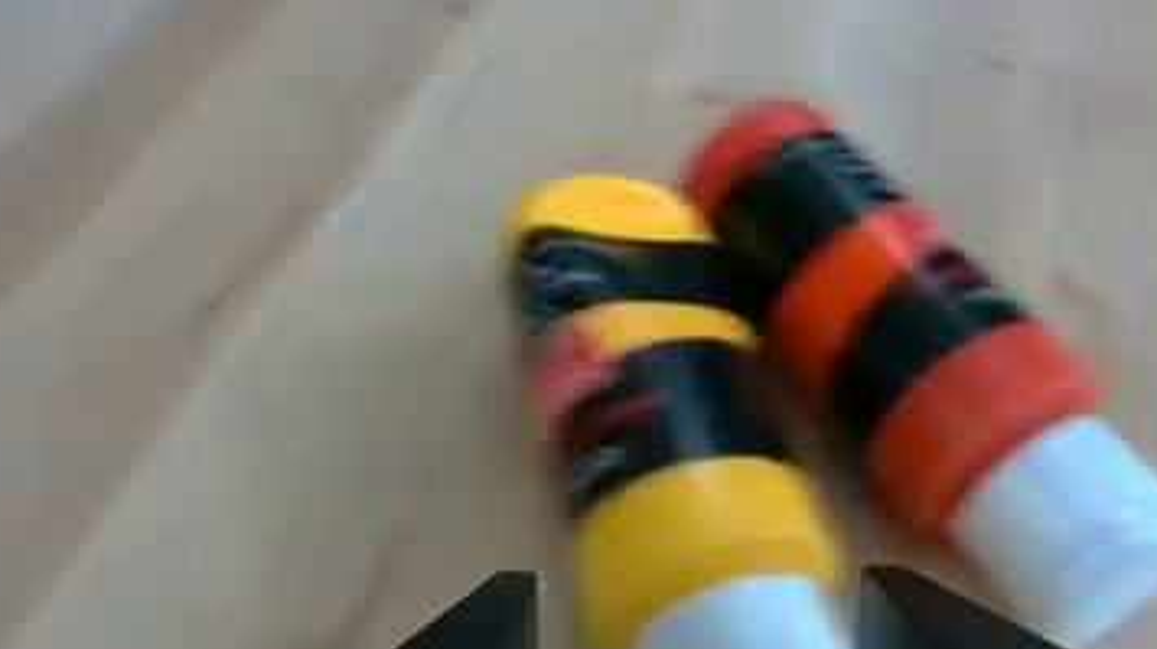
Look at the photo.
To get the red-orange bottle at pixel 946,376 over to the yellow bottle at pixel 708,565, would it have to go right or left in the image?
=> left
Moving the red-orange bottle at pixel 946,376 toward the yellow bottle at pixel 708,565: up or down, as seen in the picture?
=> down
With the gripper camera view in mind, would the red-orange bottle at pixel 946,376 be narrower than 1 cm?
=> nope
